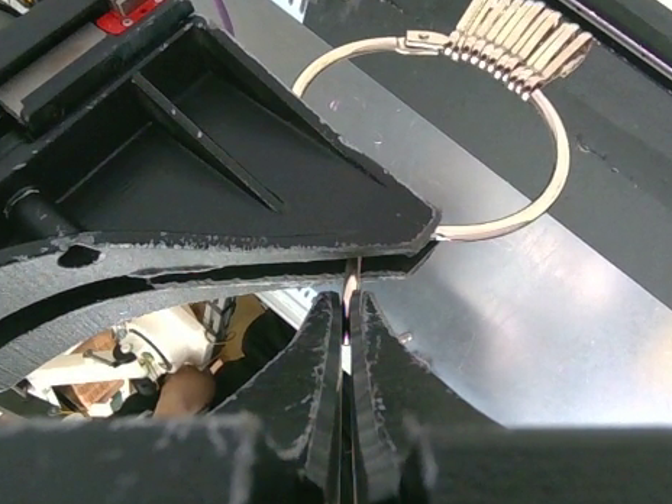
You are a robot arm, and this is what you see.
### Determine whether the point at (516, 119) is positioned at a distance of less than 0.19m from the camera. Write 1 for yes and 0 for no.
0

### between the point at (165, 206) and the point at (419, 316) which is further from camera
The point at (419, 316), it's more distant.

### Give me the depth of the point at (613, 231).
Looks like 0.42m.

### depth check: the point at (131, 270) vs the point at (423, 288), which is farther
That's the point at (423, 288).

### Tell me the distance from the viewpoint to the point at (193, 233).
I'd say 0.14m.

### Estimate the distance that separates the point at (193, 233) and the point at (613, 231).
I get 0.35m.

